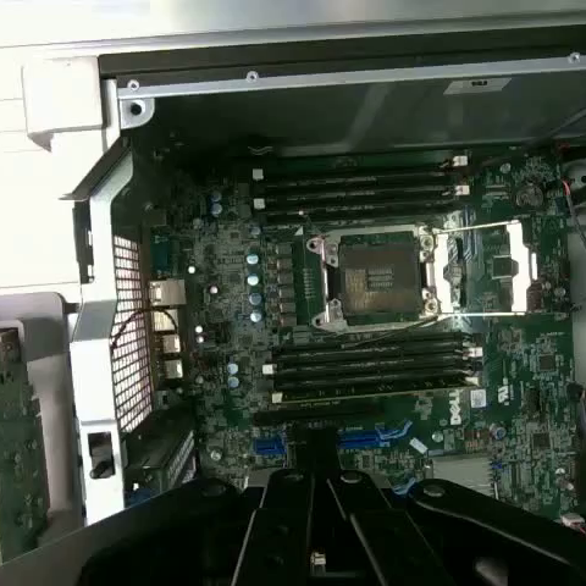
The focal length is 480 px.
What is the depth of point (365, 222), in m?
0.352
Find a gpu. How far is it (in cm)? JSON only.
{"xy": [11, 452], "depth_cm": 30.9}
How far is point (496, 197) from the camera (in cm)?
35.4
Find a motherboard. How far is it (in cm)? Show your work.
Position in the image: (385, 304)
Edge pixels: (183, 344), (570, 331)
Size in the image = √((570 - 183)² + (344 - 331)²) = 387 px
Actual size ≈ 28.8 cm
Depth = focal length × actual size / size in the image = 480 × 28.8 / 387 = 35.7 cm
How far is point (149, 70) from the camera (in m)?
0.199
